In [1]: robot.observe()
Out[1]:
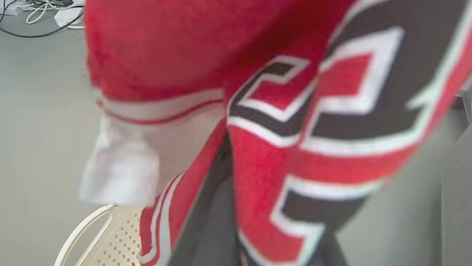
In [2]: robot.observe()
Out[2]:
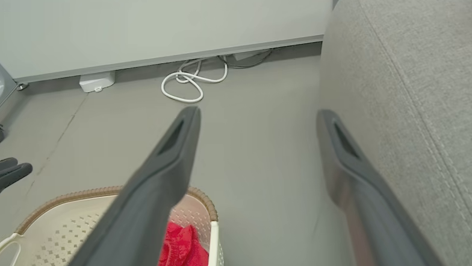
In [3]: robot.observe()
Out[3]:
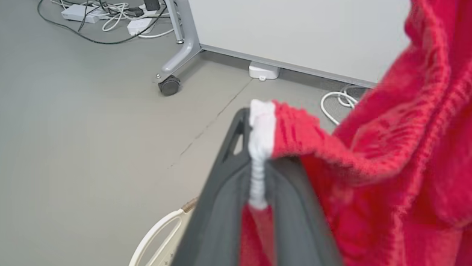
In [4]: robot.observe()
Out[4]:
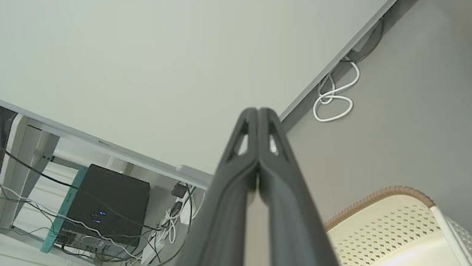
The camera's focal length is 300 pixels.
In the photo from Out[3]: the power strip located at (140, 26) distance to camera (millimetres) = 1216
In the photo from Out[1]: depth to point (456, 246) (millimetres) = 344
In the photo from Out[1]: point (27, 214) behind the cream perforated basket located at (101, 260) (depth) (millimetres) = 168
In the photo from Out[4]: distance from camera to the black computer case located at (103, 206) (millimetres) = 1989
